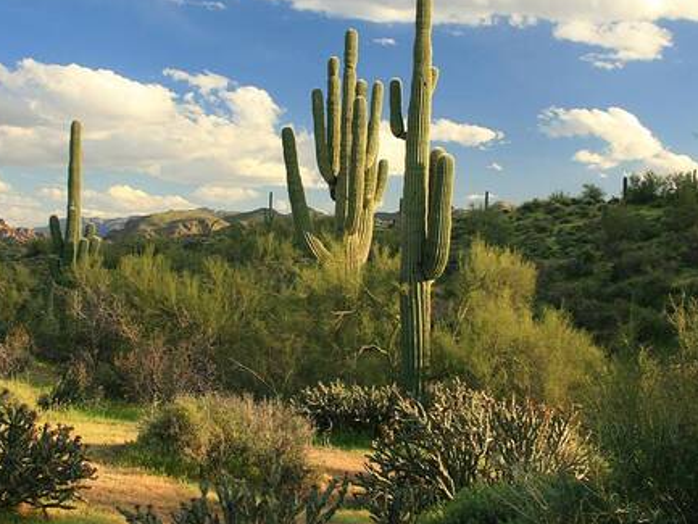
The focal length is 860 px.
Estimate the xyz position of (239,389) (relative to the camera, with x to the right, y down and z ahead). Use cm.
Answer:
(-257, 299, 2039)

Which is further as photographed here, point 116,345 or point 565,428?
point 116,345

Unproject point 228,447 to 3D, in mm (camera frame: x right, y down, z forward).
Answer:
(-1755, 2692, 12610)

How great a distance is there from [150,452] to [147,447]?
0.53 ft

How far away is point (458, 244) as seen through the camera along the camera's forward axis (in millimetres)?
36583

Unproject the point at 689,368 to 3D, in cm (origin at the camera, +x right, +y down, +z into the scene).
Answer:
(257, 80, 649)

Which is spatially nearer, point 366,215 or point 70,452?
point 70,452

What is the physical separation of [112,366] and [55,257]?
9.20 m

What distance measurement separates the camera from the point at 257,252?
33215 millimetres

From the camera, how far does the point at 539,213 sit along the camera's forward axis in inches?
1720

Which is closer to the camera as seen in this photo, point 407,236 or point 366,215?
point 407,236

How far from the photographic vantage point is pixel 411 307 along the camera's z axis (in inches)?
677

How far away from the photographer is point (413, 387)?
17264 millimetres

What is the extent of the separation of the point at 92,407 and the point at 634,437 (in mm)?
14356

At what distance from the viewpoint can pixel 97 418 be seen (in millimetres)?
16536

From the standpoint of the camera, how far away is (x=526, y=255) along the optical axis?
32740 millimetres

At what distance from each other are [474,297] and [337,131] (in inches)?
209

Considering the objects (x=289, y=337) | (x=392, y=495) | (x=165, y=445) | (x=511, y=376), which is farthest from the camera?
(x=289, y=337)

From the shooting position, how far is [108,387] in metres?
20.4

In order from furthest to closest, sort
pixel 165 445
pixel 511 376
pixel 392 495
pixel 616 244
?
pixel 616 244 > pixel 511 376 > pixel 165 445 > pixel 392 495

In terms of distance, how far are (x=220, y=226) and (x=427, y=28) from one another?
3658 centimetres

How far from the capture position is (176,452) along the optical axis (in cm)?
1250

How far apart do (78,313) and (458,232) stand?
67.2ft
